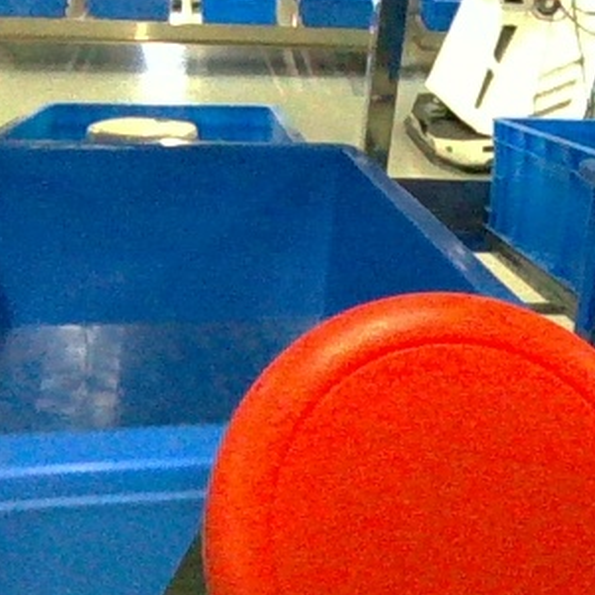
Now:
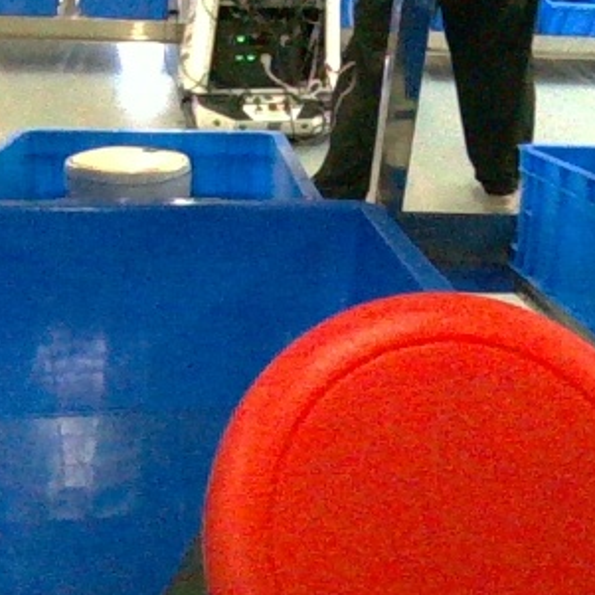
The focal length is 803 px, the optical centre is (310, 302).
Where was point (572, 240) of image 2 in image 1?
[536, 196]
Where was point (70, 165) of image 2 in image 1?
[91, 131]
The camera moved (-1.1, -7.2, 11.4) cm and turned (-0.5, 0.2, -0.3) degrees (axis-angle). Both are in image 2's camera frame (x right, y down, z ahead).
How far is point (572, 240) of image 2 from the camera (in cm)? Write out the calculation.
Same point in image 1: (536, 196)
Lens distortion: small
Without the rotation = (536, 196) rotated by (0.5, -0.2, 0.3) degrees = (534, 190)
Parallax in y = 190 − 240 = -50 px
Pixels from centre = 190 − 302 = -112 px
Depth = (focal length × move down − pixels from centre × move ahead) ÷ parallax = (803 × (-7.2) − (-112) × 11.4) ÷ (-50) = (-5781.6 − (-1276.8)) ÷ (-50) = -4504.8 ÷ (-50) = 90.1 cm
